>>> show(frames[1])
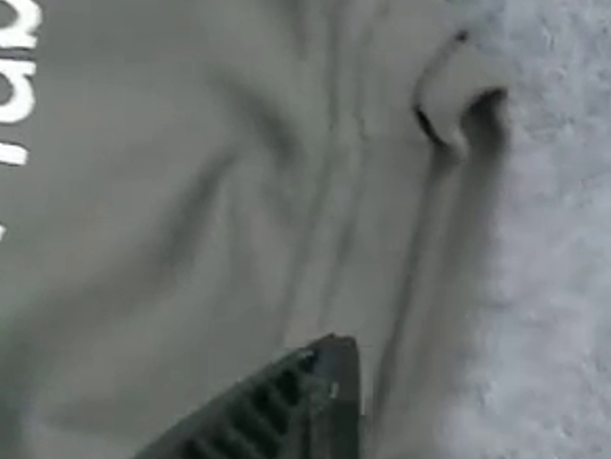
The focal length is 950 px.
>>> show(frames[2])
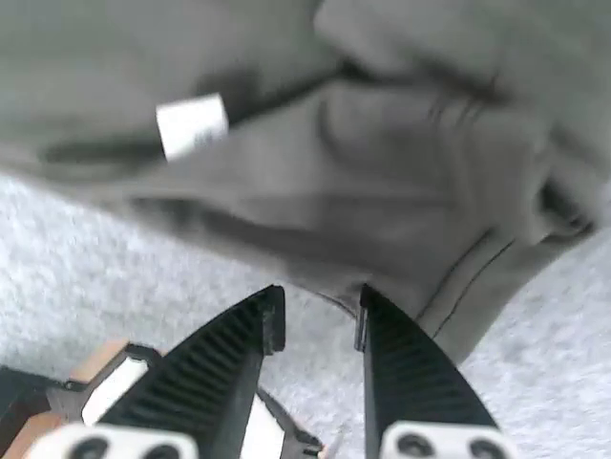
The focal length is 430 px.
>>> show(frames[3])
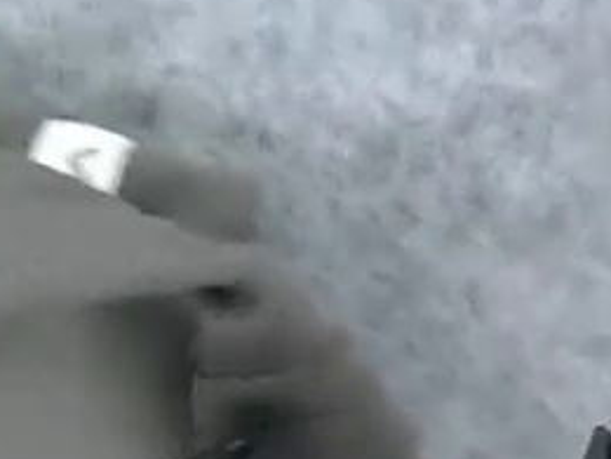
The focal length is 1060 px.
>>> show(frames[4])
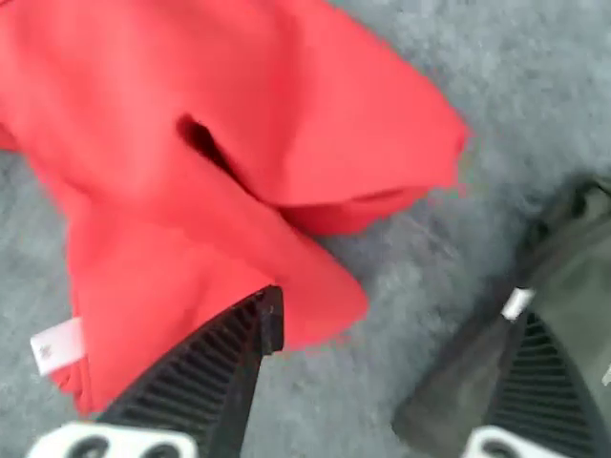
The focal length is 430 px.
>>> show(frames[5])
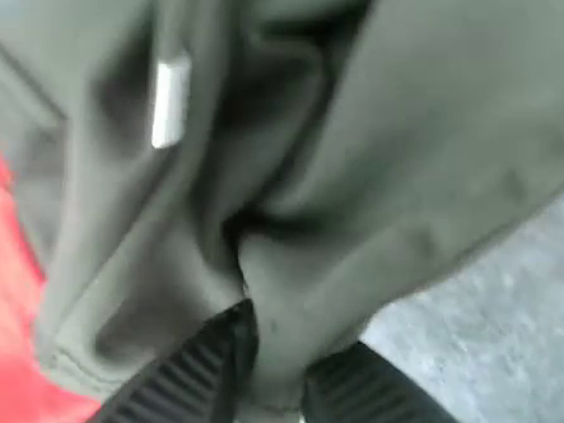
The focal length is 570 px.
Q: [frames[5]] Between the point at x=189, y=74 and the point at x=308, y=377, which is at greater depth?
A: point at x=189, y=74
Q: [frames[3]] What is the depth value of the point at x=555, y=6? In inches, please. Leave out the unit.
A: 6.2
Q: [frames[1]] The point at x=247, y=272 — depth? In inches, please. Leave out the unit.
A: 7.1
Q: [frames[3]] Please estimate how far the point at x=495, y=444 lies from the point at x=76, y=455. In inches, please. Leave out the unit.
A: 2.4
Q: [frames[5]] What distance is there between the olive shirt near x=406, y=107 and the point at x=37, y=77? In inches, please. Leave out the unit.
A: 4.0
